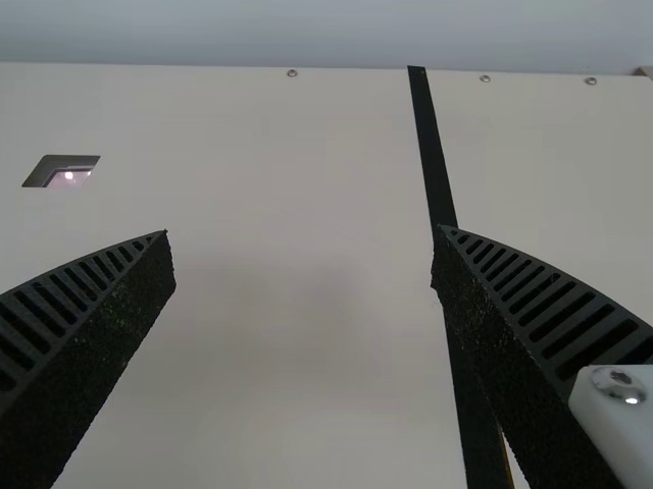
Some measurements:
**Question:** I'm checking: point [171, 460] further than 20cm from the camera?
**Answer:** yep

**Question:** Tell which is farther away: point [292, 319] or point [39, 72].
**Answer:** Point [39, 72] is the more distant one.

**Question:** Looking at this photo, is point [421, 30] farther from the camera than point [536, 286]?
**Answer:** yep

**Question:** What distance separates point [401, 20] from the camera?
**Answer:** It's about 54.1cm away.

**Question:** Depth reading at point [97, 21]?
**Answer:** About 55.1cm from the camera.

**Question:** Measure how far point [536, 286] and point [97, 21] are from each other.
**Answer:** approx 67.1cm

